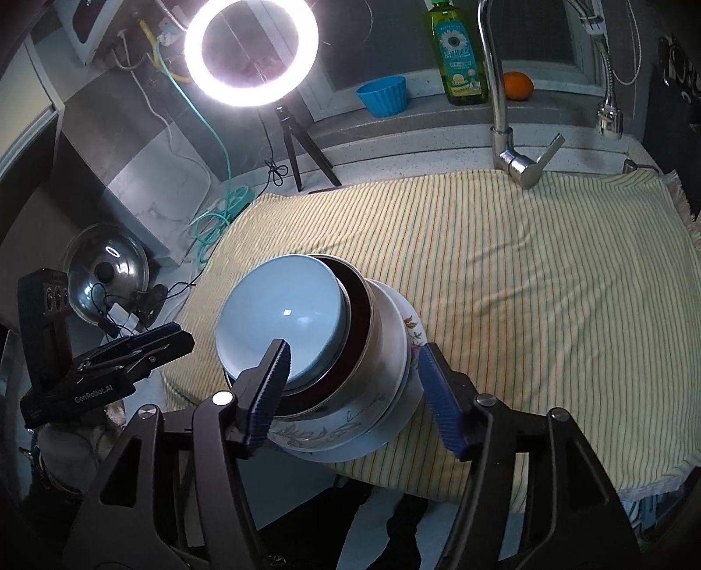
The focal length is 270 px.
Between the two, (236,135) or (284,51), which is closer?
(284,51)

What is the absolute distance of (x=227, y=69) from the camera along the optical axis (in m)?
0.381

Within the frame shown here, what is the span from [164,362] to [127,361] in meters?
0.034

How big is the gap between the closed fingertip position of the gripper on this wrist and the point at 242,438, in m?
0.074

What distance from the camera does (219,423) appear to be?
63 mm

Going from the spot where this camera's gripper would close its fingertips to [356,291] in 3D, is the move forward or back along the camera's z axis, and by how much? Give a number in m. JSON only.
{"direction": "forward", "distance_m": 0.072}

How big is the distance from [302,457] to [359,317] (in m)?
0.146

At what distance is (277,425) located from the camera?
22.3 centimetres

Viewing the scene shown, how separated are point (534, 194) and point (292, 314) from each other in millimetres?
352

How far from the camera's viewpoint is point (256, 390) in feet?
0.266

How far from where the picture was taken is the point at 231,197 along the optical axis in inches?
27.56

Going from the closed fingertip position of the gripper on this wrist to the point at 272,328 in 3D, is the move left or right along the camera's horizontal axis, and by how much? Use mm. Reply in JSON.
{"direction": "left", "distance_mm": 62}

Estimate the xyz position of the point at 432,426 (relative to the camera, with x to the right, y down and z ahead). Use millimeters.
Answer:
(72, 133, 217)

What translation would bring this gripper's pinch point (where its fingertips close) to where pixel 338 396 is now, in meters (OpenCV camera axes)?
(-0.011, 0.039, 0.039)

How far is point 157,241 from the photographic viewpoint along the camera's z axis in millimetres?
614

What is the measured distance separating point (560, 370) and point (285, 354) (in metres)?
0.244

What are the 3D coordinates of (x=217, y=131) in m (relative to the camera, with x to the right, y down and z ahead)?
(-0.378, -0.417, 0.606)

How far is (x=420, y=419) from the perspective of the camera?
22.5 centimetres

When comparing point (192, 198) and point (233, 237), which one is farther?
point (192, 198)

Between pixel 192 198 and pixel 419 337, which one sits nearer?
pixel 419 337

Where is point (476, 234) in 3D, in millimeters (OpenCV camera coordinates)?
(153, -58, 312)

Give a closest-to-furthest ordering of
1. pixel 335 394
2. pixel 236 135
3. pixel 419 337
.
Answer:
pixel 335 394 → pixel 419 337 → pixel 236 135

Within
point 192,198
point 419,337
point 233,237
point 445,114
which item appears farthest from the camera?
point 192,198

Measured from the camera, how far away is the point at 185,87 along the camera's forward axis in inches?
18.78

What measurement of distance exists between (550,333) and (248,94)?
1.956 ft

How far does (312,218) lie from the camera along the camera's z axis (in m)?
0.460

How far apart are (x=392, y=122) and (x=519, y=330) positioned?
1.551ft
